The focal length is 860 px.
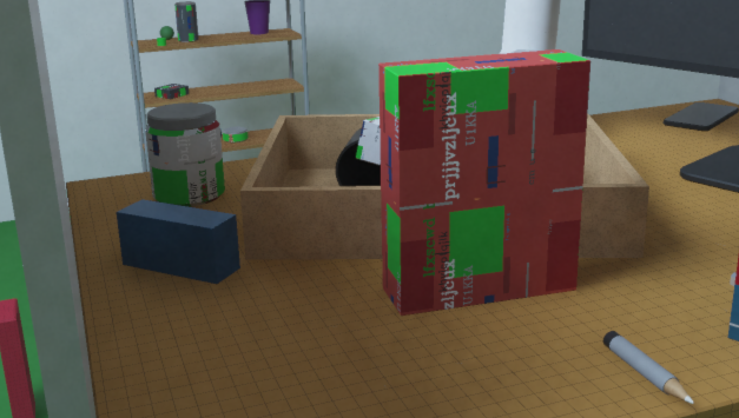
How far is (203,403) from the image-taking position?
636mm

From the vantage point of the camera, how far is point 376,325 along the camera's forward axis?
2.436 feet

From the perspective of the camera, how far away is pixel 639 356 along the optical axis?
0.660 m

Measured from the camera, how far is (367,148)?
0.893 m

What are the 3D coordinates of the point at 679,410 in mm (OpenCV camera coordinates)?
(219, 143, 617)

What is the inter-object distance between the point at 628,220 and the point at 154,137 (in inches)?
21.13

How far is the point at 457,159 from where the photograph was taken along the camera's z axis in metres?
0.721

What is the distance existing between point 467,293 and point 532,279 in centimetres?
6.2

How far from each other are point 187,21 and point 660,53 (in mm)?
1849

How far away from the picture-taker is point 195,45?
2670mm

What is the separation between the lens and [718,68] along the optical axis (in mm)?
1094

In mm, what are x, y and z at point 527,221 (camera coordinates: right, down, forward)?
(139, 11, 759)

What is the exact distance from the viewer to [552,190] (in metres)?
0.755

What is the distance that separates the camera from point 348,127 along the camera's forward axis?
1.126 metres

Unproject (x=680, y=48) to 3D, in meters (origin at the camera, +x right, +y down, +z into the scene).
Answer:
(0.405, -0.209, 1.123)

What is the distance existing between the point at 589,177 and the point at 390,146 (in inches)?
16.22

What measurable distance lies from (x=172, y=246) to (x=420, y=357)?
285 mm
